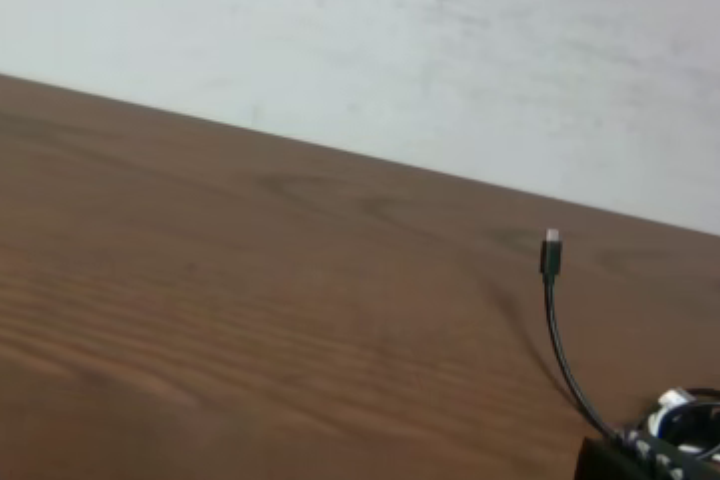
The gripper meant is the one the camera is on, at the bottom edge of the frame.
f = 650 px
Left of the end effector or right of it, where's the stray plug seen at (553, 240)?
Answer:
right
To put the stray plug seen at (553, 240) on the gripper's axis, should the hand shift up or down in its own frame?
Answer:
down
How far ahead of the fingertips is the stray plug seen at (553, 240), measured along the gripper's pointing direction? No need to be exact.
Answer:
28 cm
